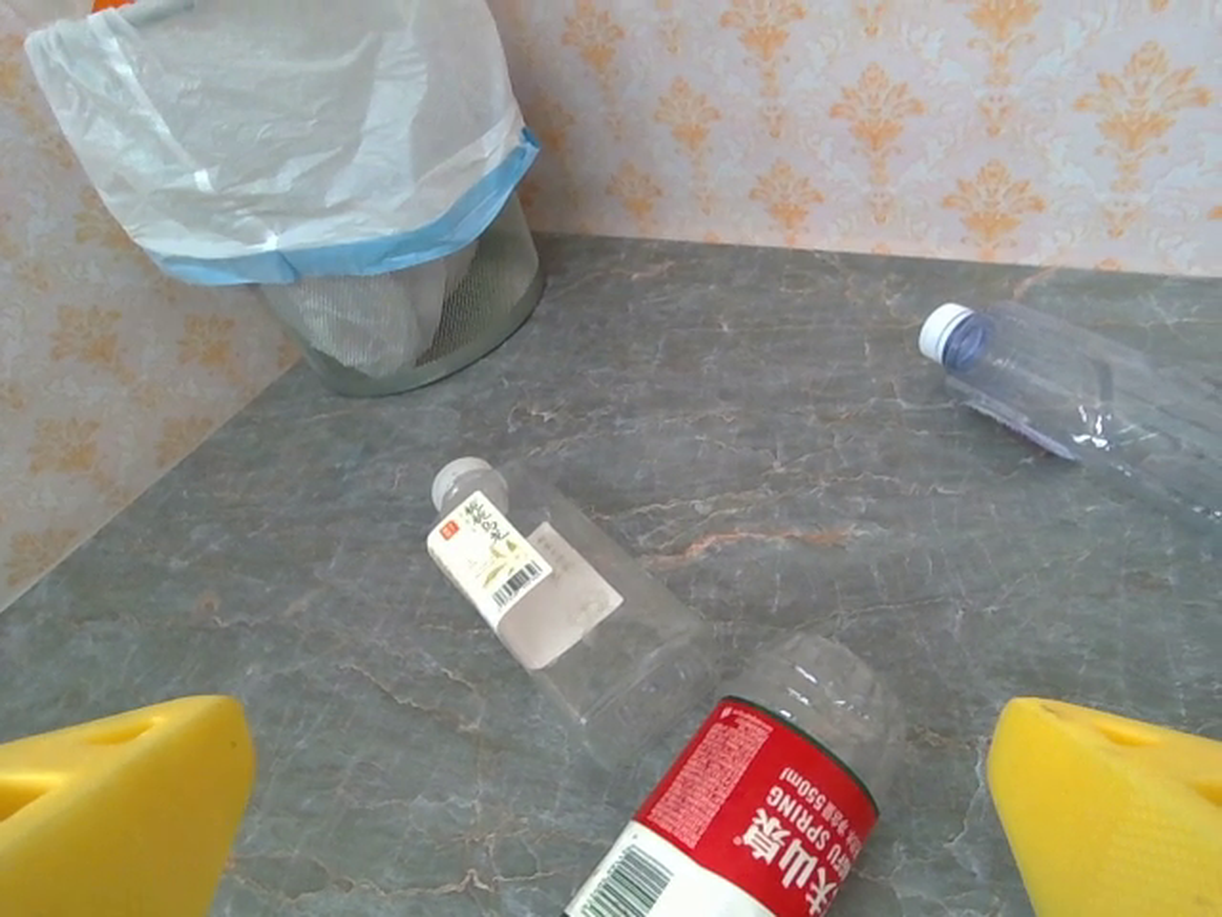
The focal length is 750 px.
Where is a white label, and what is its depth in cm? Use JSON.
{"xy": [478, 549], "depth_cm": 36.1}
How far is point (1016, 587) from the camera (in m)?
0.322
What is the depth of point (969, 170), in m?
0.463
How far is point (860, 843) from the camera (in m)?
0.244
